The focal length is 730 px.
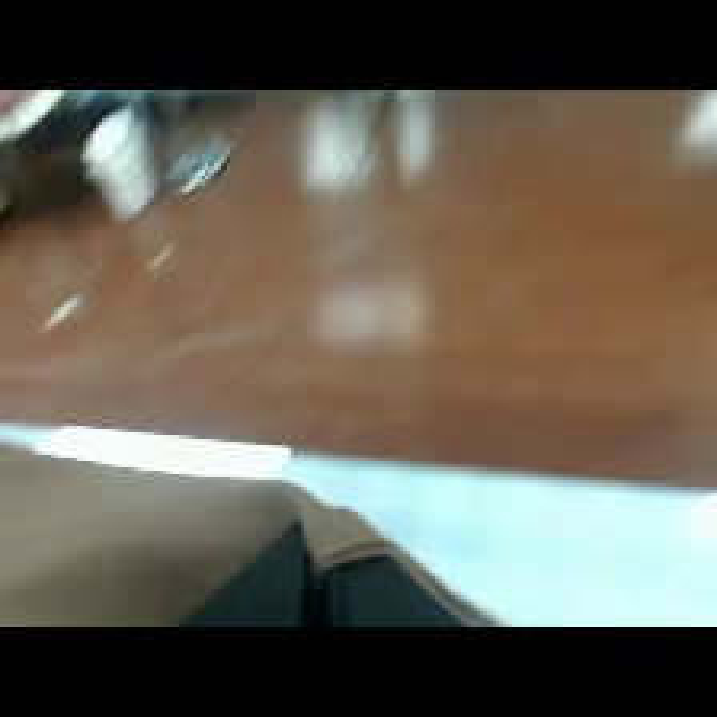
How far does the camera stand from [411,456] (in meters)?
0.812

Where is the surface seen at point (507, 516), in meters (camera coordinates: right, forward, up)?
(0.199, 0.744, -0.120)

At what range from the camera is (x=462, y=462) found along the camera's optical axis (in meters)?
0.798

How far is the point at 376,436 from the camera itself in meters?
0.834

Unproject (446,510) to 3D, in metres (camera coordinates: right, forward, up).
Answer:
(0.140, 0.762, -0.117)

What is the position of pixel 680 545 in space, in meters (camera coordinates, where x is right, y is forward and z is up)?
(0.344, 0.686, -0.137)

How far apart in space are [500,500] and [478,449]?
2.51 inches

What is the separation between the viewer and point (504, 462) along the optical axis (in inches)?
30.80

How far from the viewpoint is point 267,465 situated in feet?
2.777

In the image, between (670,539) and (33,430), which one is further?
(33,430)

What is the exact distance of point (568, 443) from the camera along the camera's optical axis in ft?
2.516

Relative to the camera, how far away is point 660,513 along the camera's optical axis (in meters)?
0.710

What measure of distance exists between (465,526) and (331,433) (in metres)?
0.193

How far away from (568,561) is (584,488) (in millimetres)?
86

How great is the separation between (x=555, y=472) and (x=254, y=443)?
13.36 inches

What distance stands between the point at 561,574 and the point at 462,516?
0.110 metres

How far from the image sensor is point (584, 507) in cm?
73.2

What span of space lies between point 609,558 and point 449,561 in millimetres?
149

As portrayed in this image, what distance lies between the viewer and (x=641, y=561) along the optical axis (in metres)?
0.685
